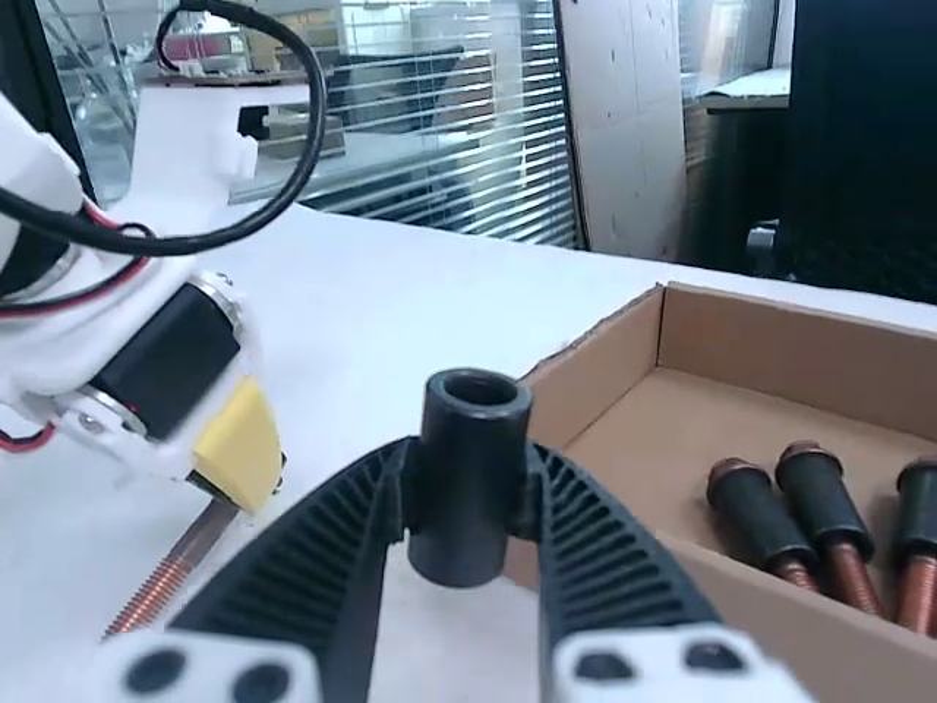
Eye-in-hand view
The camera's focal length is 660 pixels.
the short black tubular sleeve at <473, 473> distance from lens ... 11 centimeters
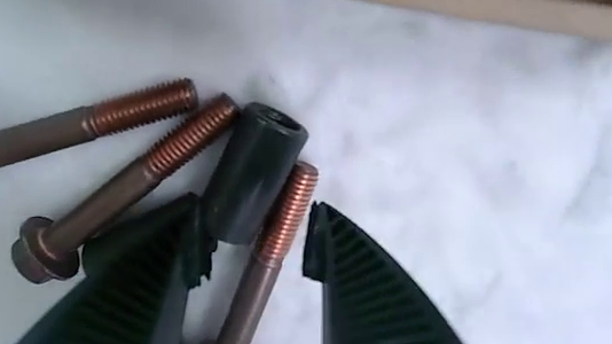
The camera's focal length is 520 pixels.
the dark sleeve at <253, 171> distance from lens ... 13 centimeters
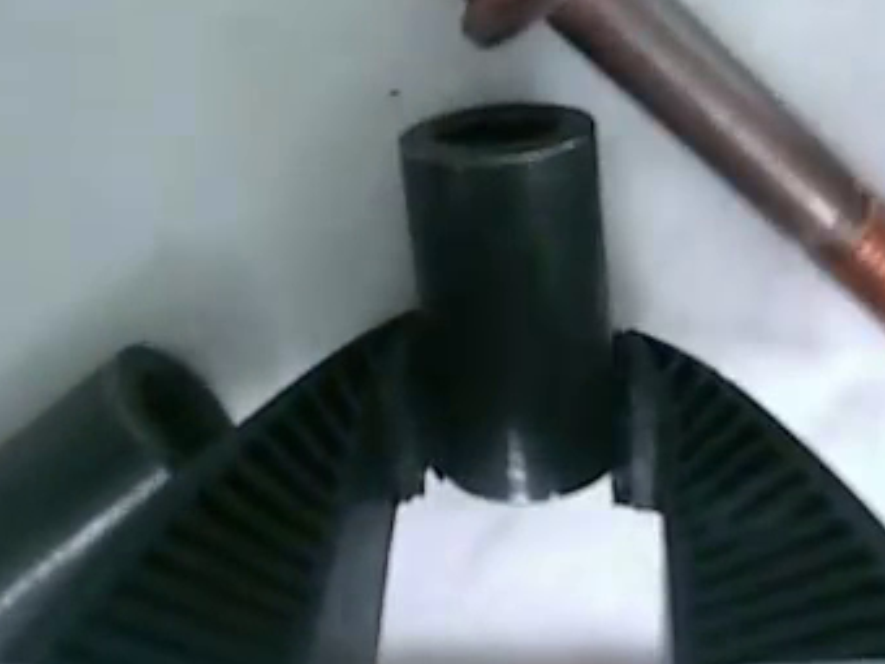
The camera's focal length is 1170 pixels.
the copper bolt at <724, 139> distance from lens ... 11 centimeters
